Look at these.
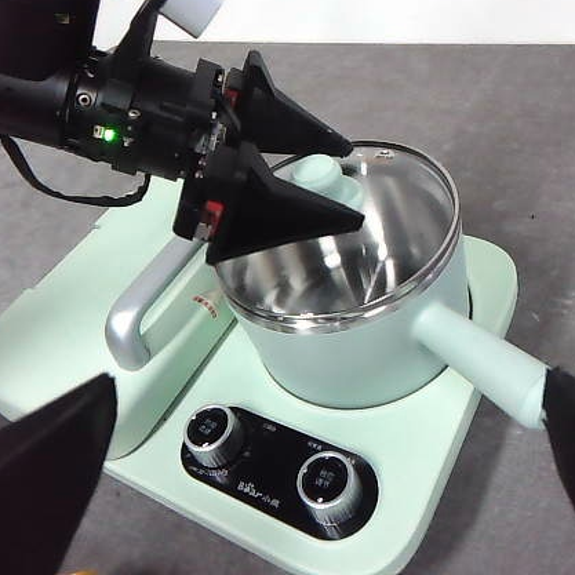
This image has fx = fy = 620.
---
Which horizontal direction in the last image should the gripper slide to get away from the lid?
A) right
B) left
B) left
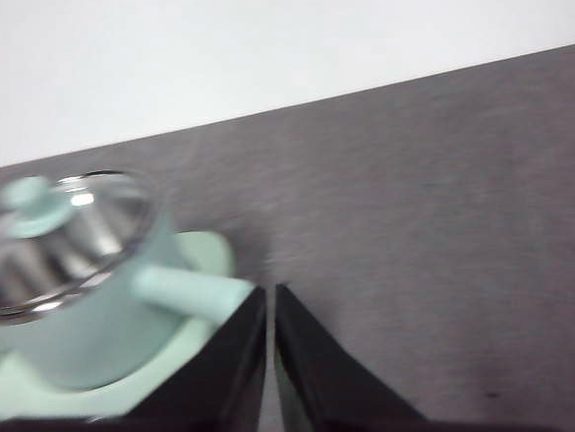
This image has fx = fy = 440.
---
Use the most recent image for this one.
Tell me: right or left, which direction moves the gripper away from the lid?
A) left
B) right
B) right
